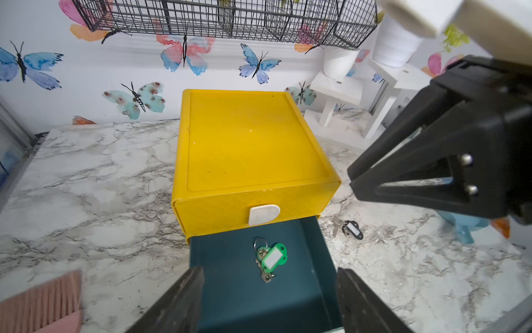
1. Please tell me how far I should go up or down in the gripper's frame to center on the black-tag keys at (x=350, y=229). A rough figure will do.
22 centimeters down
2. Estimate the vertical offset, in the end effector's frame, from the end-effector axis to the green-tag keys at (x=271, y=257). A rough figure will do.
15 centimeters down
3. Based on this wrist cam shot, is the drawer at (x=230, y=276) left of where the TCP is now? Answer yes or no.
yes
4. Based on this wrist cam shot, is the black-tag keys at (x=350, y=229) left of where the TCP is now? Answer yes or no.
no
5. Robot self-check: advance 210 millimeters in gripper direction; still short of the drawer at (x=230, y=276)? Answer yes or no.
no
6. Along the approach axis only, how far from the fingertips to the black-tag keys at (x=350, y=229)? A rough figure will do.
27 centimeters
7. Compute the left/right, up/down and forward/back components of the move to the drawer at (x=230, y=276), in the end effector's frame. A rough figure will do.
6 centimeters left, then 16 centimeters down, then 11 centimeters forward
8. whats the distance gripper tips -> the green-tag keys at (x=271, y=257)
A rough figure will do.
21 centimeters
